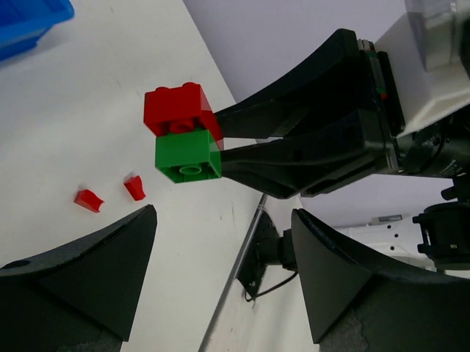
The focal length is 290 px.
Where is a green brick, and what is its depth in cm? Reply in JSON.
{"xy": [186, 157], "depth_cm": 15.7}
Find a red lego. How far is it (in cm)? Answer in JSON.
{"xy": [180, 109], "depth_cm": 14.9}
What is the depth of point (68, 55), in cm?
37.2
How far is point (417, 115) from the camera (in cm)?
13.7
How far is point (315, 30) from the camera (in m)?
0.598
